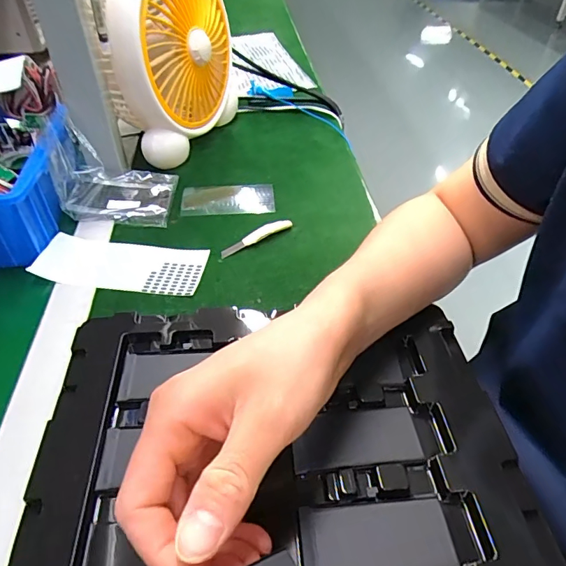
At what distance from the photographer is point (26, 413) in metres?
0.326

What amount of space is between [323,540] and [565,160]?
25.1 centimetres

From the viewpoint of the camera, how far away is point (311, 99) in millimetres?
724

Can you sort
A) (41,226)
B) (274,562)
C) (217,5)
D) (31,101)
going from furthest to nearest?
(217,5) → (31,101) → (41,226) → (274,562)

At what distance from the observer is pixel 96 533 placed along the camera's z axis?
0.234m

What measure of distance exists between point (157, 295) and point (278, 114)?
42.3 cm

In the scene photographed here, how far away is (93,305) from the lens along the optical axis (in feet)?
1.342

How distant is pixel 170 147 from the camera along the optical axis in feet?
1.853

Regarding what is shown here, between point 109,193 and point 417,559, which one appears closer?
point 417,559

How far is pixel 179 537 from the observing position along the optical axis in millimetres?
157

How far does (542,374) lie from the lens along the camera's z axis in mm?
269

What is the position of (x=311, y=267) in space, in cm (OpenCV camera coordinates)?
(2.9, -1.6, 44.4)

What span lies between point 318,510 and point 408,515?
48 mm

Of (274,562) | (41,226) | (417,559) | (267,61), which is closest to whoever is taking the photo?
(274,562)

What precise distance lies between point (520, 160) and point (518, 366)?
0.138 meters

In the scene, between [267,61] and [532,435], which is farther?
[267,61]

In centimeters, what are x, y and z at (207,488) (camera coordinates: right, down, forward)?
(-2.8, 7.7, 16.7)

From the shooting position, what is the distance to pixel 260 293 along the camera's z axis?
421 mm

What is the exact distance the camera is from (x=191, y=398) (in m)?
0.184

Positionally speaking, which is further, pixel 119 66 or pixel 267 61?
pixel 267 61

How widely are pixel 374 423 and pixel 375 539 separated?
0.297ft

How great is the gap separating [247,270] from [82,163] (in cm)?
22.8

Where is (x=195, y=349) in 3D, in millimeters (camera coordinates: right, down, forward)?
(-62, 47, 318)
